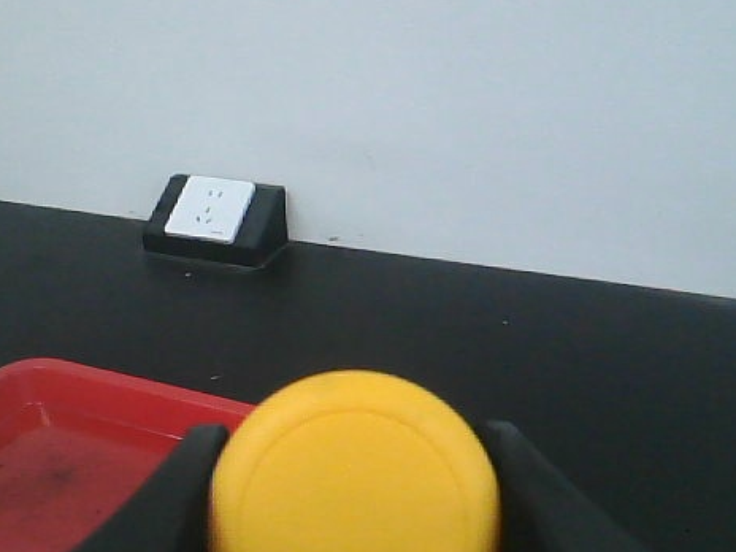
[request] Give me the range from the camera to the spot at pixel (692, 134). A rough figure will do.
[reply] 77 cm
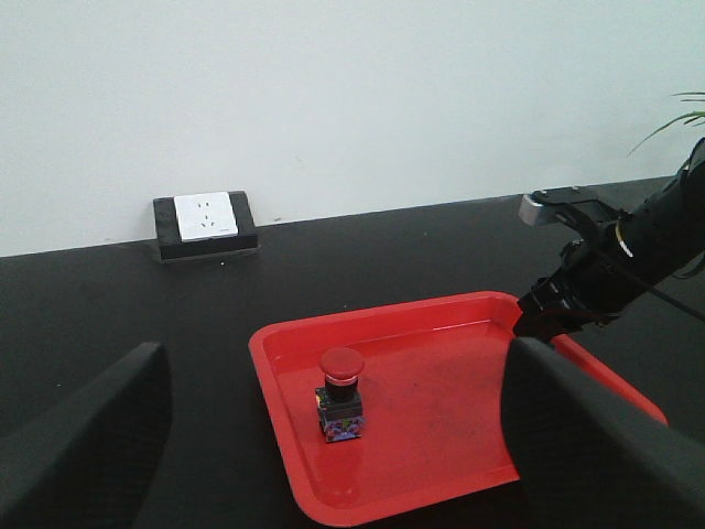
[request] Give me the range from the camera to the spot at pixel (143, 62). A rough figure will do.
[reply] 79 cm
